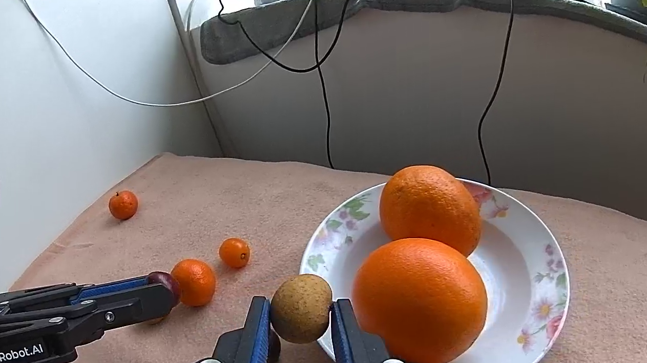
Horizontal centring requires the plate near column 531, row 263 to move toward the left.
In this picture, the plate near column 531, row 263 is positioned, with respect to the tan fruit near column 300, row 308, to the right.
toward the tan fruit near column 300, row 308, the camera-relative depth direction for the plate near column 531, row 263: closer
